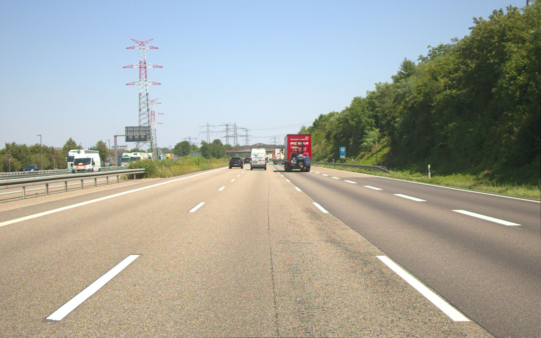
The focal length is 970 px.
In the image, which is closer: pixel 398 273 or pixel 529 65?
pixel 398 273

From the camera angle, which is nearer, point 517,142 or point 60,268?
point 60,268

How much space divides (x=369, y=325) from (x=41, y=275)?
17.7 feet

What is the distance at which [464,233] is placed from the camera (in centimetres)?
1994

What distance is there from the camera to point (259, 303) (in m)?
10.3

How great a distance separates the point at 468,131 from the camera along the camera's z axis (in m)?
69.1

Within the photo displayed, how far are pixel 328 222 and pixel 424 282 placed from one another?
36.6ft

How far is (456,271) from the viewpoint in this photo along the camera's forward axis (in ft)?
44.0

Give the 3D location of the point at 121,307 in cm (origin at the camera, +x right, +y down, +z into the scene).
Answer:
(-152, 146, 998)

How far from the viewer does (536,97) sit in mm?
51504

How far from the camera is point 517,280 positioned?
12272 millimetres

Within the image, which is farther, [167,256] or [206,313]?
[167,256]

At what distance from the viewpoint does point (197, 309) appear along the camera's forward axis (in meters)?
9.96

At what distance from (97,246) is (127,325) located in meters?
8.18

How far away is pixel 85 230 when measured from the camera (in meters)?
20.1

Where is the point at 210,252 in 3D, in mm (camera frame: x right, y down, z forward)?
(-947, 1415, 15828)

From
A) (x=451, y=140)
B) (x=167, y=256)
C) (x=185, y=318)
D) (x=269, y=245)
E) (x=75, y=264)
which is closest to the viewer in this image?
(x=185, y=318)

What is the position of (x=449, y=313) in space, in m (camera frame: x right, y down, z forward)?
(1.83, 1.49, 9.78)

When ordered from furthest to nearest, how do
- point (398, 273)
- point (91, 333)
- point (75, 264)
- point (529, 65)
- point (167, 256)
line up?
1. point (529, 65)
2. point (167, 256)
3. point (75, 264)
4. point (398, 273)
5. point (91, 333)

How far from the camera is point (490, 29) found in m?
64.1

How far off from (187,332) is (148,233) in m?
11.0

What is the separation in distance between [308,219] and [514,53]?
135ft

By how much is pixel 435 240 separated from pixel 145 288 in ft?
27.5
